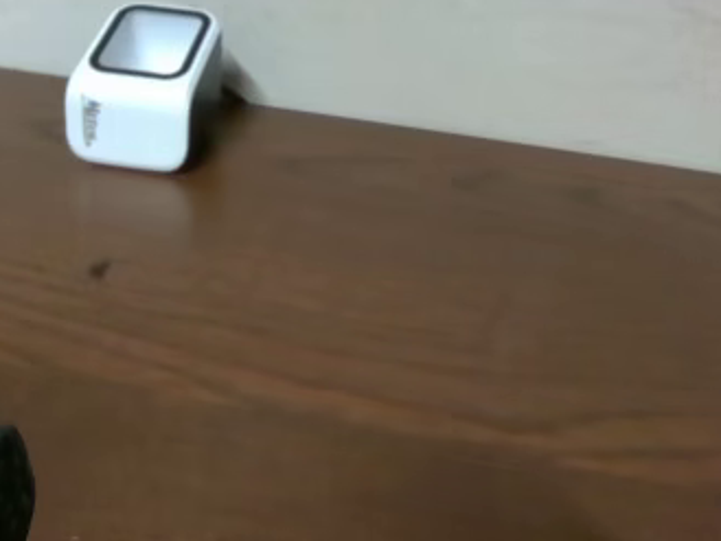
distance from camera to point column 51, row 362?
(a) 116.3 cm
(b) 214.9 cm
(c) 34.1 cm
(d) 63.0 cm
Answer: (c) 34.1 cm
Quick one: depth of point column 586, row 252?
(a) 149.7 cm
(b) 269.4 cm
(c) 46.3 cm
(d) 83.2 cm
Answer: (c) 46.3 cm
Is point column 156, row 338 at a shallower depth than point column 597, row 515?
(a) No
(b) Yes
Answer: (a) No
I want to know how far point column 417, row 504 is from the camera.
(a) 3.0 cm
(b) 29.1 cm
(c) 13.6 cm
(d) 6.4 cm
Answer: (b) 29.1 cm
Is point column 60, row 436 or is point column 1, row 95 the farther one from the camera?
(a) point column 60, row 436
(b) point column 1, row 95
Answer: (b) point column 1, row 95
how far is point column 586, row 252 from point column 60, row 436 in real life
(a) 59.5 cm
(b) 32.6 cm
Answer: (b) 32.6 cm
